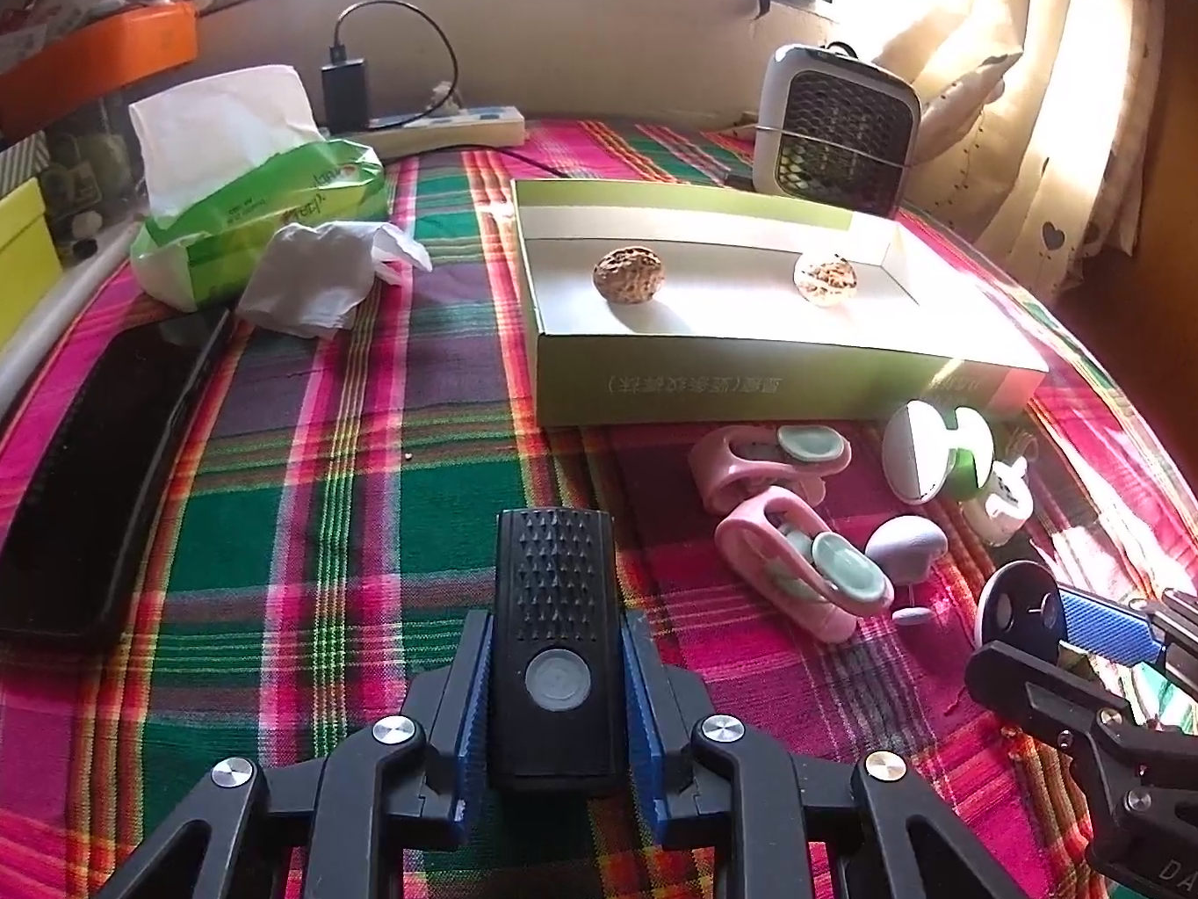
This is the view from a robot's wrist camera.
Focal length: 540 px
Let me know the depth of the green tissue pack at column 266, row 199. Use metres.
Maybe 0.22 metres.
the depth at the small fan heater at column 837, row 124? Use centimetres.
That's 27 centimetres.
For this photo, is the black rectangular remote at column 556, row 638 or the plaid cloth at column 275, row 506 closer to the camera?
It's the black rectangular remote.
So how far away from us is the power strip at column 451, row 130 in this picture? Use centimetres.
I'd estimate 37 centimetres.
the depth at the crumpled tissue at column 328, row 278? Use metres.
Its depth is about 0.20 metres.
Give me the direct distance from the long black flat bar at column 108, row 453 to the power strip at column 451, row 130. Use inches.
Somewhere around 15 inches.
